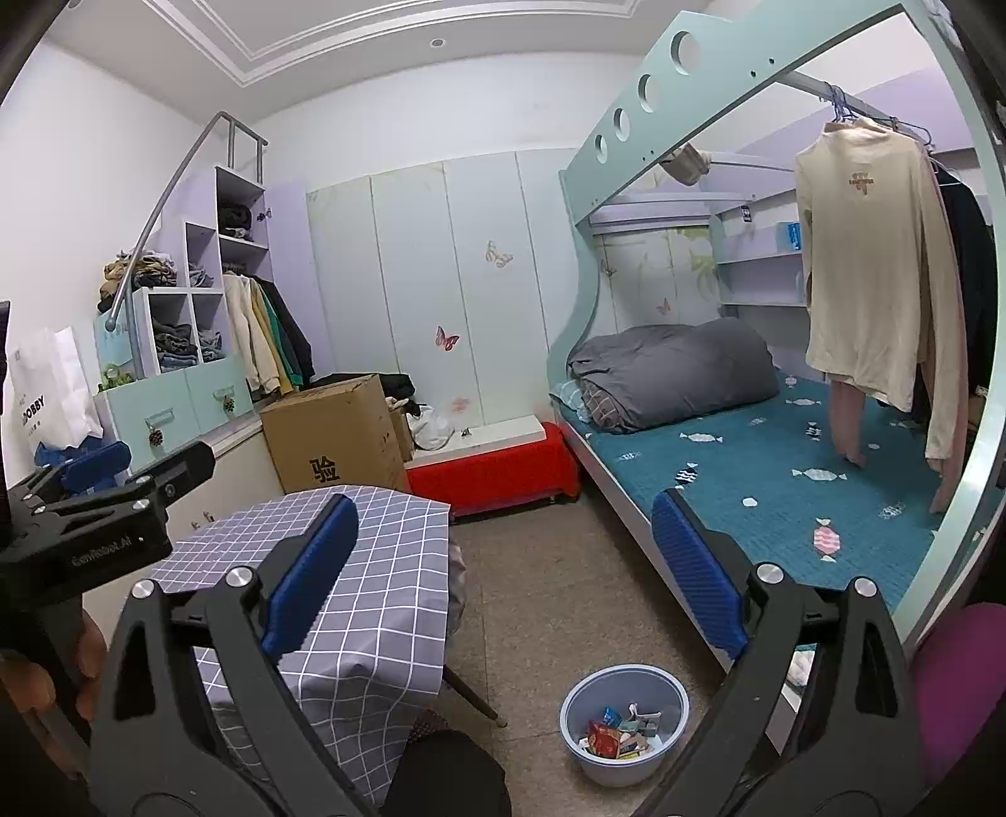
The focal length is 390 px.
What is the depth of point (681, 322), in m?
2.096
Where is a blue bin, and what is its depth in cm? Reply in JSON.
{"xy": [654, 690], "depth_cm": 58.7}
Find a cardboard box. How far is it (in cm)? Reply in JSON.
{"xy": [400, 421], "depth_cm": 175.2}
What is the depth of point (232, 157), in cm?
133.7
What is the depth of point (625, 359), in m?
1.625
